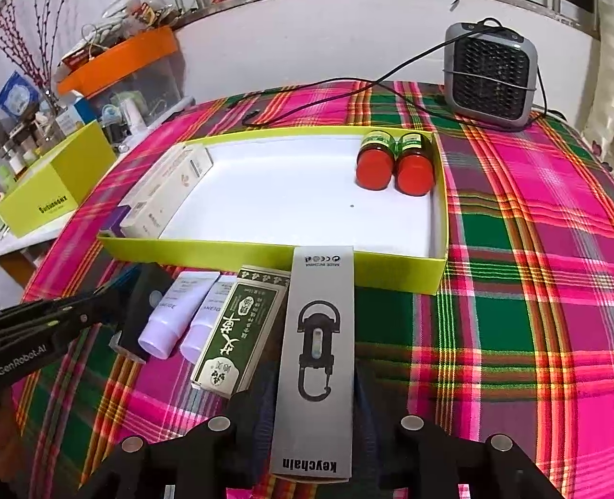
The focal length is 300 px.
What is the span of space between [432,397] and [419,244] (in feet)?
0.332

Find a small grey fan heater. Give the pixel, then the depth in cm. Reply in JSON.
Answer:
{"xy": [489, 76], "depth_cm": 26.1}

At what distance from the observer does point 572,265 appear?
0.508ft

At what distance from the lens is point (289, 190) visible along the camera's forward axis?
25.1 centimetres

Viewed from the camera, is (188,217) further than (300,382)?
Yes

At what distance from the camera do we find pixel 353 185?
0.241 metres

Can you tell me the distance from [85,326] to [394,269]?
19.7 centimetres

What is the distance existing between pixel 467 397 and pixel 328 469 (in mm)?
85

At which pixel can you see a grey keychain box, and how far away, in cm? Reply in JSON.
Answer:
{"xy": [316, 358], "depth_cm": 10.9}

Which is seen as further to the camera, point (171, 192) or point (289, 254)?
point (171, 192)

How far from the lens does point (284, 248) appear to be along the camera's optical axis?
16.6 centimetres

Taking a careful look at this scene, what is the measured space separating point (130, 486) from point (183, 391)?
0.383 ft

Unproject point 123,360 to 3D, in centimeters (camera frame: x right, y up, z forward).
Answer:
(-13.4, -7.5, 17.2)

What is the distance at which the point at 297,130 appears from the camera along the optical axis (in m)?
0.271

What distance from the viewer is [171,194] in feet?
0.847

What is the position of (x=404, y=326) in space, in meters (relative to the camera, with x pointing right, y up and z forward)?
(0.055, -0.042, 0.155)

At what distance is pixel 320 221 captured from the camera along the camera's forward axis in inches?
8.58

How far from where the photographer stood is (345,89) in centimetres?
43.6

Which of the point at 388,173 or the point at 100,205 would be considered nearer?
the point at 388,173
